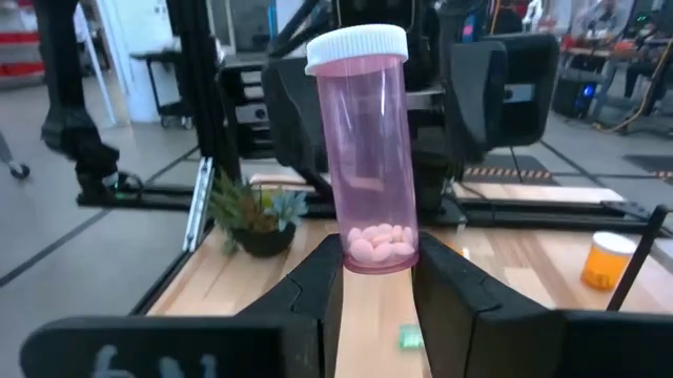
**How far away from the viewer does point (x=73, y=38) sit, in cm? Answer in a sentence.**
In camera coordinates, point (x=73, y=38) has a depth of 52.3 cm.

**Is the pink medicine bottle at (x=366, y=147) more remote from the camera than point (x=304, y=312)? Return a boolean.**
True

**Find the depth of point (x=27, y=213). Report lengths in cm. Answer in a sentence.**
Point (x=27, y=213) lies at roughly 229.9 cm from the camera.

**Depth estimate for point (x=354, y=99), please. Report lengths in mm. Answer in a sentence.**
Measured from the camera, point (x=354, y=99) is 88 mm away.

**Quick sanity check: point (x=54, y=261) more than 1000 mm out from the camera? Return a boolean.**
True

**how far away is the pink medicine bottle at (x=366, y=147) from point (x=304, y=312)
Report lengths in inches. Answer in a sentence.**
The direct distance between point (x=304, y=312) and the pink medicine bottle at (x=366, y=147) works out to 1.8 in.

